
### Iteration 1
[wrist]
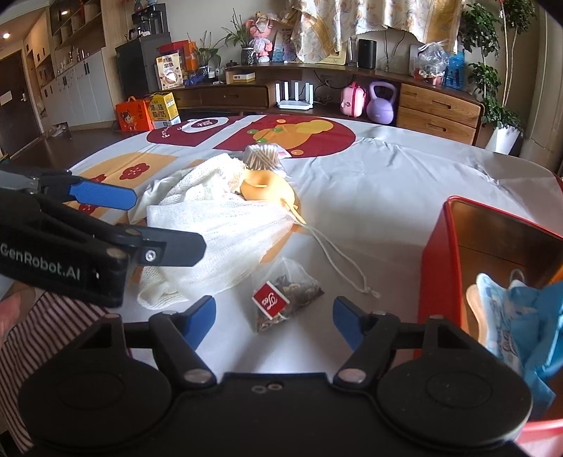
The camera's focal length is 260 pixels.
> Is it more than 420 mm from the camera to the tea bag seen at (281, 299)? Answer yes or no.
No
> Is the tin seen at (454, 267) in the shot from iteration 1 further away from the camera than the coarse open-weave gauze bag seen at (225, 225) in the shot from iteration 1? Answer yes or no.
No
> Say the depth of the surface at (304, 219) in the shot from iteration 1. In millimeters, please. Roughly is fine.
270 mm

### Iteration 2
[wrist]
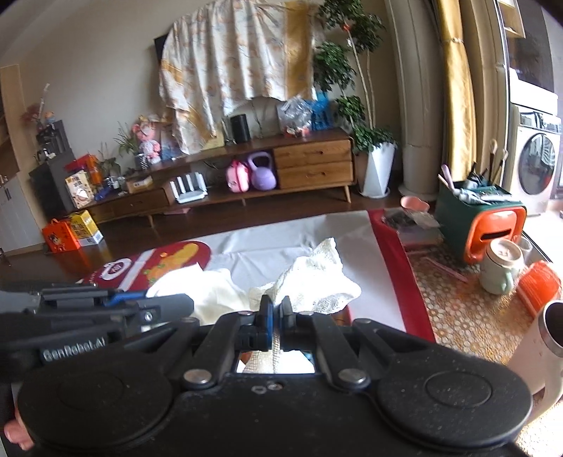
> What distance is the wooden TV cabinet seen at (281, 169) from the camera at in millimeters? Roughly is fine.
1689 mm
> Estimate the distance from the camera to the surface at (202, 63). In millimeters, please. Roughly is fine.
1504 mm
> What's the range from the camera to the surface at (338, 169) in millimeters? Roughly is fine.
1661 mm
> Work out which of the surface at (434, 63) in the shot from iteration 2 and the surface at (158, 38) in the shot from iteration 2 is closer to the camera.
The surface at (434, 63) in the shot from iteration 2
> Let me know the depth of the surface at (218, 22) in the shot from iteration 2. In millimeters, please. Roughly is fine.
1329 mm

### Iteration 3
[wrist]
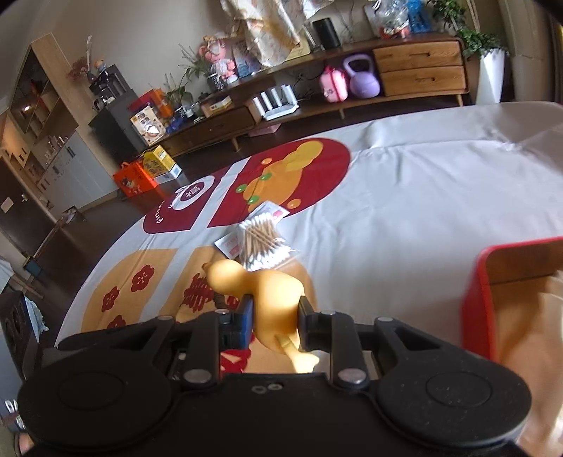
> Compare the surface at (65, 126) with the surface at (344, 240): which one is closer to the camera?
The surface at (344, 240)

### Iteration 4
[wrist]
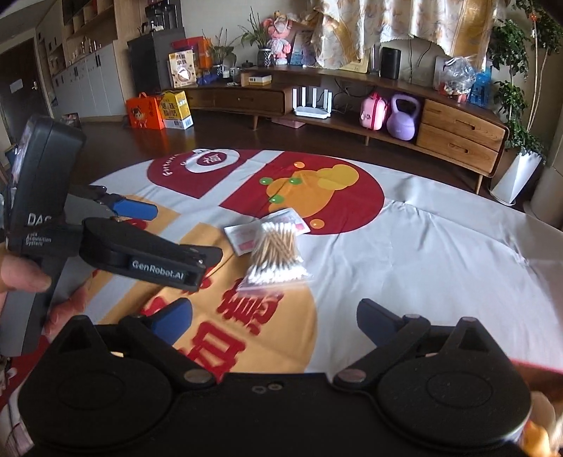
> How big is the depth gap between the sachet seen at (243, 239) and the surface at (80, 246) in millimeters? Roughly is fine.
190 mm
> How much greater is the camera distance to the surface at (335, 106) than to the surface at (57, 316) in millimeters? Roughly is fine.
1495 mm
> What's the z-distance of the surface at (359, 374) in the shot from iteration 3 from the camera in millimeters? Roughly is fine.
56 mm
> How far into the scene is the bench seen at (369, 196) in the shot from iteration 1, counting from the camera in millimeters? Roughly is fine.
296 mm
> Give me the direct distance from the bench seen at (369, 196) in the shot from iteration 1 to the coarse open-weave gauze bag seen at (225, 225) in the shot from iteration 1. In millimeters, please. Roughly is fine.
180 mm
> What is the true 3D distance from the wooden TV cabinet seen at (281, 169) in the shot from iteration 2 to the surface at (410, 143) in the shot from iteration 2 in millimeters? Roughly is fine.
901 mm
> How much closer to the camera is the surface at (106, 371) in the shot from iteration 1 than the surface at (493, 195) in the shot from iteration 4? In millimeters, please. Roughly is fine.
1154 mm
